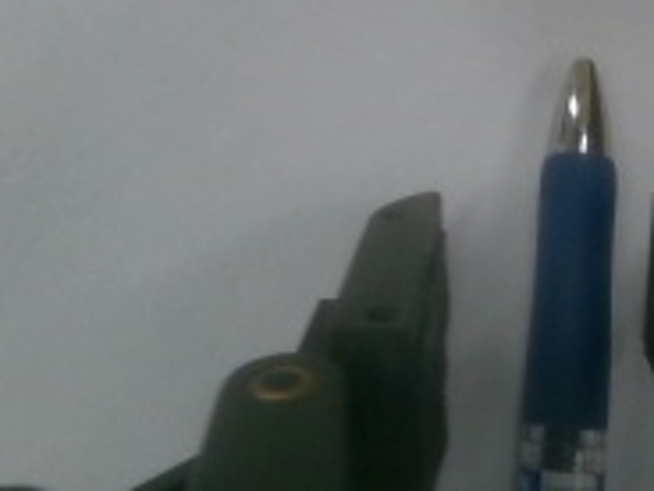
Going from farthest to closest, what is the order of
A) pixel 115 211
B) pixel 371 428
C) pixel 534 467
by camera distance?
pixel 115 211 → pixel 534 467 → pixel 371 428

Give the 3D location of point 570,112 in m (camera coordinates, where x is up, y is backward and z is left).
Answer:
(0.021, -0.116, -0.038)

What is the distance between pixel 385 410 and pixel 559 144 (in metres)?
0.060

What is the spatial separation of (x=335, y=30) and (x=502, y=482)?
0.243 feet

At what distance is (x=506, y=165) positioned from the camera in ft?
0.385

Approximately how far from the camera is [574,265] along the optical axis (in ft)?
0.342

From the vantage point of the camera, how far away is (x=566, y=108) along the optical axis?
116mm

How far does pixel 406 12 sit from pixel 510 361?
58mm

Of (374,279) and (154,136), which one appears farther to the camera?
(154,136)

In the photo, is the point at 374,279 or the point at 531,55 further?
the point at 531,55

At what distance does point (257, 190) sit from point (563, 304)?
49mm

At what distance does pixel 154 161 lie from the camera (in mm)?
124

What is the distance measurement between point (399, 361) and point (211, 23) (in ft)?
0.251

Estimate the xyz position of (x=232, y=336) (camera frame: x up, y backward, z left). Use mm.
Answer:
(-13, -118, 13)

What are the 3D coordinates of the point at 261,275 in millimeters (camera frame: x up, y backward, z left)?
(-4, -119, 9)

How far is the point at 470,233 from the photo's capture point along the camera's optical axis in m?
0.116

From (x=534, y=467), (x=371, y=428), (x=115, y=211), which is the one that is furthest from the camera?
(x=115, y=211)

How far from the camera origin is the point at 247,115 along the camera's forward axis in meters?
0.124

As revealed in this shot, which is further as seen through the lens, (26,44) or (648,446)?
(26,44)

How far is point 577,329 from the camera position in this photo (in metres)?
0.102

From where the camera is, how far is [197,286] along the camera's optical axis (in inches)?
4.72

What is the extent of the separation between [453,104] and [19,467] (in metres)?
0.081

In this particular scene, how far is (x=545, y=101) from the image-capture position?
0.119 metres
